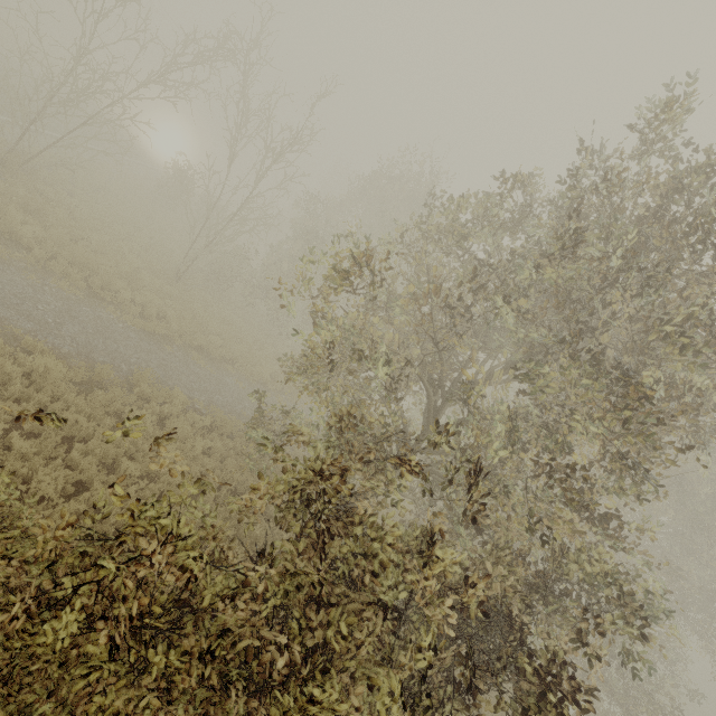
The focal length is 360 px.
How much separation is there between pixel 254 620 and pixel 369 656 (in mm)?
1284

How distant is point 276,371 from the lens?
19375mm

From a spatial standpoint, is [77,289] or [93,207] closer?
[77,289]

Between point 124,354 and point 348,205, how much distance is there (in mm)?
16892

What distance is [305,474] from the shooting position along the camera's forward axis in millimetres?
4145

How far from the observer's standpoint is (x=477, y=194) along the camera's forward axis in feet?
24.4

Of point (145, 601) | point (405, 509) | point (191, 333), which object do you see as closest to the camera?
point (145, 601)

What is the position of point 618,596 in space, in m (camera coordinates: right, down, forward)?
(3.68, 3.38, 5.06)

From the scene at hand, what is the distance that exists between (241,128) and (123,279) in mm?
9302

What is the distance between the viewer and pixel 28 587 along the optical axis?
10.9 feet

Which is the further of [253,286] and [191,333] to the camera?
[253,286]

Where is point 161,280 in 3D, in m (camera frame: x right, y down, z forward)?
(-8.84, -3.50, 16.12)

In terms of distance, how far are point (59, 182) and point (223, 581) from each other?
18571 millimetres

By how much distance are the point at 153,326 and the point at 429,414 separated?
408 inches

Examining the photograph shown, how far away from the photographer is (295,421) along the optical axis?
10.7m

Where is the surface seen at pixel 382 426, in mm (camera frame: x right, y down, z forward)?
(514, 1469, 7645)

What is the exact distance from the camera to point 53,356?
324 inches

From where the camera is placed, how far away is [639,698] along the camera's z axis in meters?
14.3

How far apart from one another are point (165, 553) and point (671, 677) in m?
25.2

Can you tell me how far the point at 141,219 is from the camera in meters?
19.6

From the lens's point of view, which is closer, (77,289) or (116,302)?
(77,289)

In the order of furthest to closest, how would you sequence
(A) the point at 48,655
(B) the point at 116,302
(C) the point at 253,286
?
(C) the point at 253,286
(B) the point at 116,302
(A) the point at 48,655

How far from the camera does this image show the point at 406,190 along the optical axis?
69.5 ft
